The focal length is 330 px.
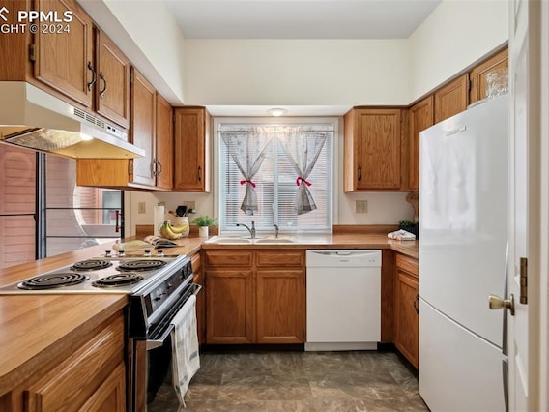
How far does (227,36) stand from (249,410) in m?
2.85

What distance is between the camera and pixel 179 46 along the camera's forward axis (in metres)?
2.70

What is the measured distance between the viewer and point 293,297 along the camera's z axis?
2.65 metres

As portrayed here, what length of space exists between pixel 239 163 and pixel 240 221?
1.93ft

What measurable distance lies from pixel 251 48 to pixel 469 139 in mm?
2109

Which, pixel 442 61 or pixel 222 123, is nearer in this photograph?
pixel 442 61

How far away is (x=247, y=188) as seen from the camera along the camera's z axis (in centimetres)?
328

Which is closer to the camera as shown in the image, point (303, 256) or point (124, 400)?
point (124, 400)

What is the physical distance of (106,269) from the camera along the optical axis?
158 centimetres

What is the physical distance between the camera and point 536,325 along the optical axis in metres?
0.62

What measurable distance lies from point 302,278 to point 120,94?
1.84 meters

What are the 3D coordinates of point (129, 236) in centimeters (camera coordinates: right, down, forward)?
(-138, 29, 305)

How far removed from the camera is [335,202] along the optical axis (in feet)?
10.8

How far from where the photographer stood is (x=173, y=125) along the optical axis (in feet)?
9.58

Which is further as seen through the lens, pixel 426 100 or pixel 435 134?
pixel 426 100

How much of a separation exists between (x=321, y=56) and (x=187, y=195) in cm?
180

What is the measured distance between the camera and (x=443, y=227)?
1641 millimetres

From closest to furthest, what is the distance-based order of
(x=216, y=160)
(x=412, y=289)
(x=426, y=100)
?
1. (x=412, y=289)
2. (x=426, y=100)
3. (x=216, y=160)

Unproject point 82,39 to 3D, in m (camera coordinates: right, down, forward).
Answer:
(-0.89, -0.77, 1.47)

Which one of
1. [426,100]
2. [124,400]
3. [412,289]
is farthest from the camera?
[426,100]

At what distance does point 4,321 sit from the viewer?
0.87m

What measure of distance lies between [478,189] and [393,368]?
1640 millimetres

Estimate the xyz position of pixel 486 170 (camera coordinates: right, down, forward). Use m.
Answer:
(0.84, -0.14, 1.33)
